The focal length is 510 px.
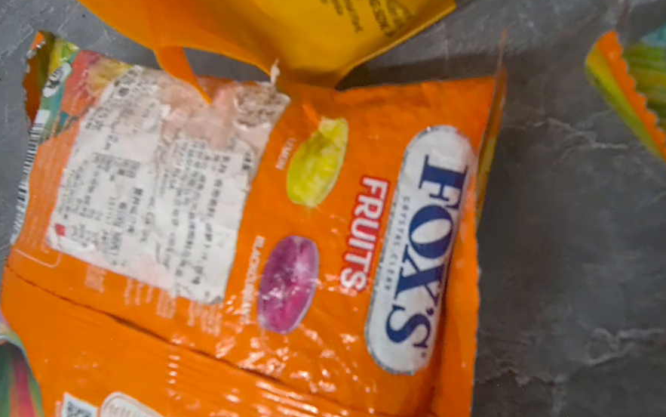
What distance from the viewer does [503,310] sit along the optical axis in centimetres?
10.0

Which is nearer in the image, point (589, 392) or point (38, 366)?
point (589, 392)

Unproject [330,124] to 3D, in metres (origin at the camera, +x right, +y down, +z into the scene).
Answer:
(0.001, -0.015, 0.106)

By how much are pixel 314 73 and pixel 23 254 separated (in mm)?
88

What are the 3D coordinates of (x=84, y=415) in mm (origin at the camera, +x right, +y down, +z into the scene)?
(-56, 46, 126)

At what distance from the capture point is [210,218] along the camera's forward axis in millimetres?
111

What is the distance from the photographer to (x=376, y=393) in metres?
0.091

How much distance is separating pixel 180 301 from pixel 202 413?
2.2cm

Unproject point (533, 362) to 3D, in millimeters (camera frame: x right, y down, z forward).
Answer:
(40, 28, 95)

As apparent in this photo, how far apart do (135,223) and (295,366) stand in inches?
1.98

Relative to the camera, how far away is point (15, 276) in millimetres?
148

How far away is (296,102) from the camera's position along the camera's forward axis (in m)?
0.114

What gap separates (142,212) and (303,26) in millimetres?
52

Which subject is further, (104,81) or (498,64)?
(104,81)

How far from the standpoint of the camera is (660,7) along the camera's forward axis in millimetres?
93

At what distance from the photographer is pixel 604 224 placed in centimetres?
9.2

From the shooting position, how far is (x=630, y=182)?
0.090m

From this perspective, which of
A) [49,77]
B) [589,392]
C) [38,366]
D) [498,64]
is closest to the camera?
[589,392]

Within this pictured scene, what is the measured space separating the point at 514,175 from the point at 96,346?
0.331 feet

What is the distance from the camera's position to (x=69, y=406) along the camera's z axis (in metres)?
0.129

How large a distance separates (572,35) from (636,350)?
0.061 m

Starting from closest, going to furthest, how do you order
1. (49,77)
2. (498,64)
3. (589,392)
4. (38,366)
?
(589,392)
(498,64)
(38,366)
(49,77)

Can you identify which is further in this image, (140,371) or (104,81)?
(104,81)
